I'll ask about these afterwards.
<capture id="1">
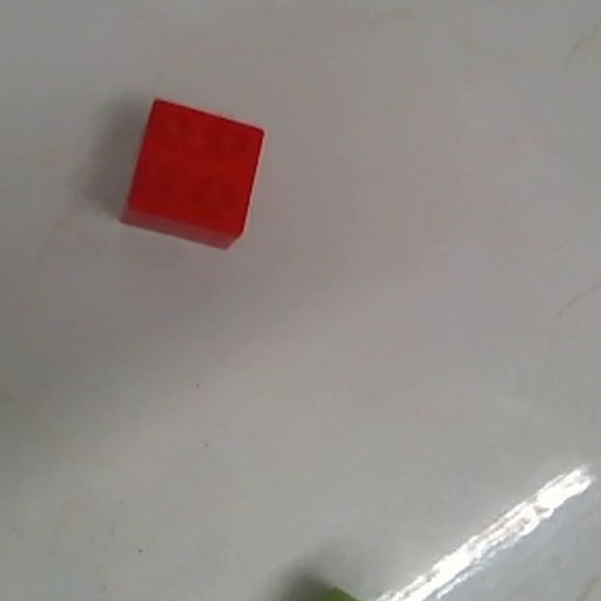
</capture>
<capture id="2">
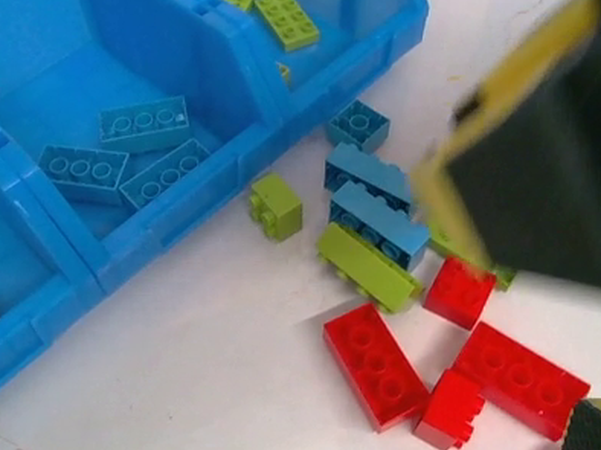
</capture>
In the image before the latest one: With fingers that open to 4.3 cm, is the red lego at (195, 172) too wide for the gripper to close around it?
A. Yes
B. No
B

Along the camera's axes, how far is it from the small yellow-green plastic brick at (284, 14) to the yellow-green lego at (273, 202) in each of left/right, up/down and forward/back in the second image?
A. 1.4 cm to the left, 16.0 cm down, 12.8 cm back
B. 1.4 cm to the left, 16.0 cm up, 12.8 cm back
A

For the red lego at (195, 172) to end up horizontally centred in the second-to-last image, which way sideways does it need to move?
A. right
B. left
A

